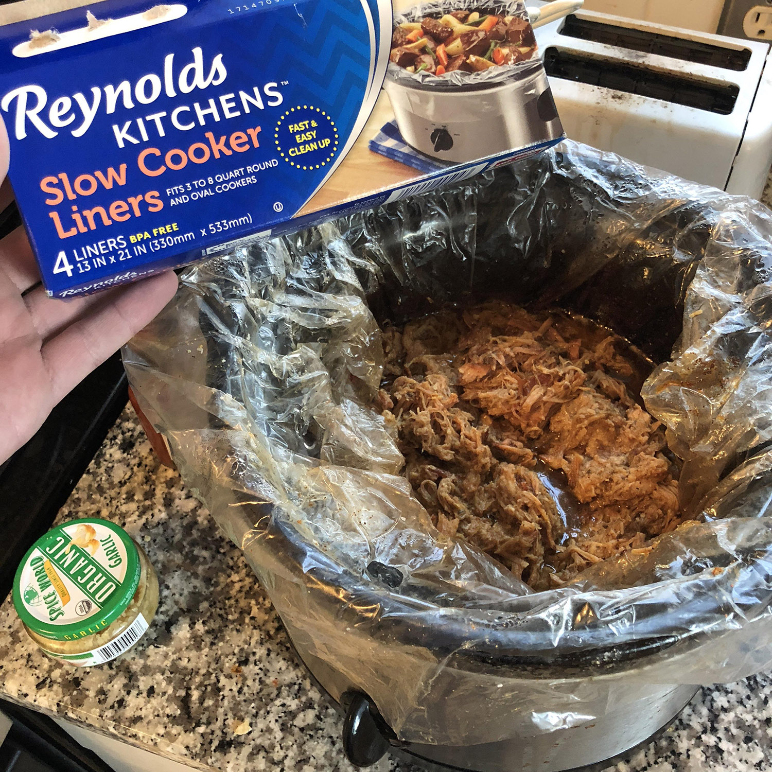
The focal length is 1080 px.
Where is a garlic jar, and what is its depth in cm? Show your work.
Pixel: (86, 592)
Opposite edges: (76, 665), (93, 518)
Size in the image = √((93 - 76)² + (665 - 518)²) = 148 px
True size ≈ 7.5 cm
Distance from the camera = focal length × true size / size in the image = 1080 × 7.5 / 148 = 54.7 cm
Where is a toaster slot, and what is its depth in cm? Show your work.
Pixel: (640, 80)
Opposite edges: (544, 58), (736, 100)
Size in the image = √((736 - 544)² + (100 - 58)²) = 197 px
True size ≈ 13.1 cm
Distance from the camera = focal length × true size / size in the image = 1080 × 13.1 / 197 = 71.8 cm
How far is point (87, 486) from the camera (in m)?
0.638
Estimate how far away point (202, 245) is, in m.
0.492
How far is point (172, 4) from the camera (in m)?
0.471
